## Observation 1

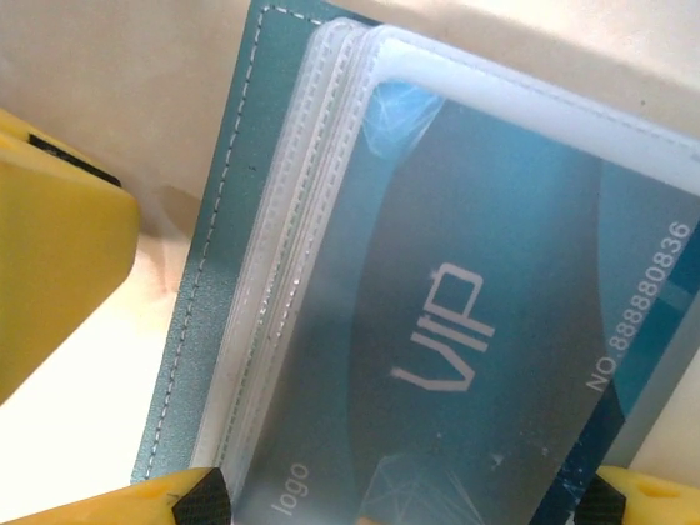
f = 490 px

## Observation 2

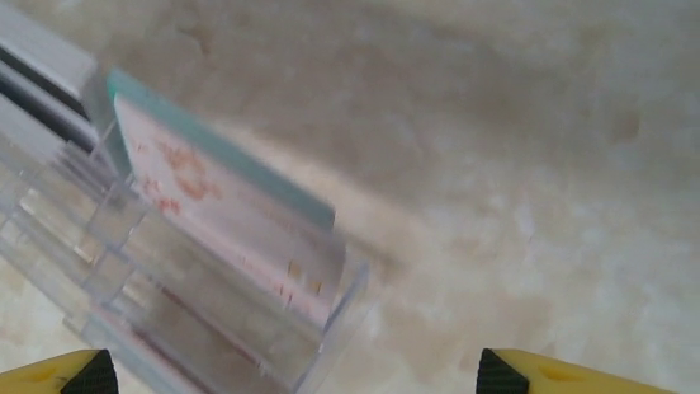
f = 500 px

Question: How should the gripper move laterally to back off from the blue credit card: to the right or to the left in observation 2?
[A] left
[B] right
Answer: [B]

